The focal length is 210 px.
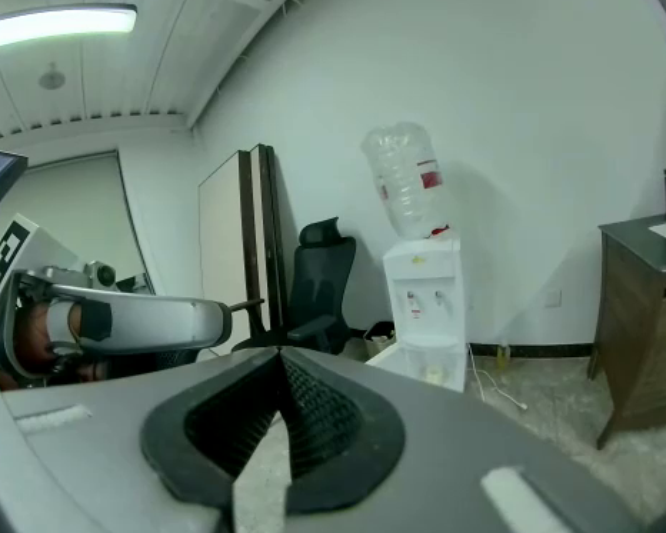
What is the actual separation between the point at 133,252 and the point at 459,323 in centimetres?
263.9

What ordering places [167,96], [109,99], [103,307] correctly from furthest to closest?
[167,96] > [109,99] > [103,307]

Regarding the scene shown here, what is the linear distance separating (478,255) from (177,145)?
115.64 inches

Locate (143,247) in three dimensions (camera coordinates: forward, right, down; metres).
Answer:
(1.645, -1.880, -0.154)

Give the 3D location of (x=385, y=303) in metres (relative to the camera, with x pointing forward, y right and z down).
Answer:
(1.399, 0.335, 0.238)

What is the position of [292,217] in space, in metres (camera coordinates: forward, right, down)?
(1.603, -0.307, -0.373)

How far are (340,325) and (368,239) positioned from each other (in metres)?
0.550

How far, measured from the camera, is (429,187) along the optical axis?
2.402 feet

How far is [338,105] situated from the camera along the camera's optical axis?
1149 millimetres

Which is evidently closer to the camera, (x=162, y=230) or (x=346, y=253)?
(x=346, y=253)

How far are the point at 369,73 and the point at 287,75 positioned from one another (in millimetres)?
660

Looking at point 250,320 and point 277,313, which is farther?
point 277,313

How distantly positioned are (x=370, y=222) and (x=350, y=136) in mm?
536

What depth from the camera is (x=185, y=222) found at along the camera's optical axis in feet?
6.425

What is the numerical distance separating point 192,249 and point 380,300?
1971 millimetres

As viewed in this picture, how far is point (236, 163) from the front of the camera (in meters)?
1.362

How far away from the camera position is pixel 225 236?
1.491 m

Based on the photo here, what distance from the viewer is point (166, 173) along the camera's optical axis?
1.774m

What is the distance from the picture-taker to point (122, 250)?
152.9 centimetres

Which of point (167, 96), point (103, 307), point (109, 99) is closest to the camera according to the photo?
point (103, 307)

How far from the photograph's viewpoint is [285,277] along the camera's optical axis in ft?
5.250

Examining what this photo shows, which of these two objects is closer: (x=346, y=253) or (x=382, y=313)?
(x=346, y=253)

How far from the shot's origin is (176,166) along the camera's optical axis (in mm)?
1851
